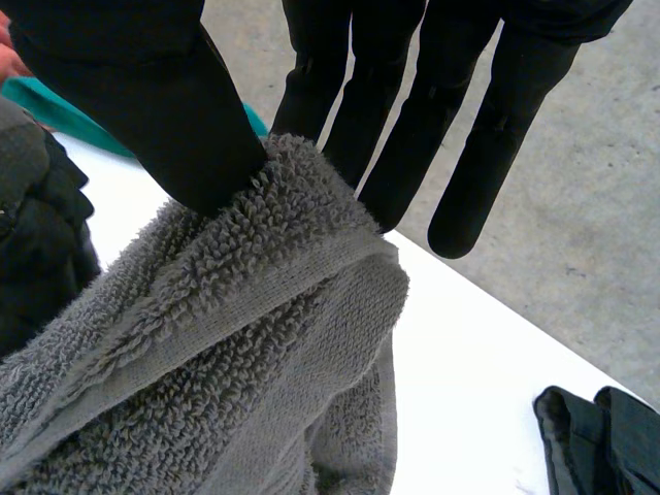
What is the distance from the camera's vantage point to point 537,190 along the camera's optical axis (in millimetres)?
627

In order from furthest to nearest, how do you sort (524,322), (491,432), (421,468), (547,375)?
(524,322) → (547,375) → (491,432) → (421,468)

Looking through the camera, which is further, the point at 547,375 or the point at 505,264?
the point at 505,264

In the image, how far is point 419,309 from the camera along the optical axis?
0.524 m

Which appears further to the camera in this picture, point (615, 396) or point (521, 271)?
point (521, 271)

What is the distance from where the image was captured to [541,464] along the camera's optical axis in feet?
1.207

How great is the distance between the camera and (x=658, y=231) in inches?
22.48

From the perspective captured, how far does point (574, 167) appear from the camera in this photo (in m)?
0.598

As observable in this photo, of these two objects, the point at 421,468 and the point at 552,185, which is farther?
the point at 552,185

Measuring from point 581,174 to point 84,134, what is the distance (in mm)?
667

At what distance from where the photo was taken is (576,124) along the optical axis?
1.921 ft

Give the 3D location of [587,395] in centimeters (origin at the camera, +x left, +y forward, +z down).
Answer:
(-34.9, 53.8, 20.3)

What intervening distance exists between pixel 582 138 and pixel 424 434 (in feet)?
1.625

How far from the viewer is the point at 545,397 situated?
430 millimetres

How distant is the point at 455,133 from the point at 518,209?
0.159m

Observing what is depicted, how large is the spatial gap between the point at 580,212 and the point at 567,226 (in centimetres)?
2.6

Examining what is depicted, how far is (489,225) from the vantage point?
26.42 inches

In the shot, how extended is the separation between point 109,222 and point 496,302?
0.580m

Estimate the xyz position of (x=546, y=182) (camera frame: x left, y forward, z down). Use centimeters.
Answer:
(-33.7, 62.0, -9.5)

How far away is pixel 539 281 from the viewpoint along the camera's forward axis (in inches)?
25.79

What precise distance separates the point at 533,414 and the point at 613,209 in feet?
1.125

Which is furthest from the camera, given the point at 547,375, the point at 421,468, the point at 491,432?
the point at 547,375

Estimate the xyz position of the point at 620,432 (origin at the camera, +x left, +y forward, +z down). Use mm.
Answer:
(-260, 356, 167)
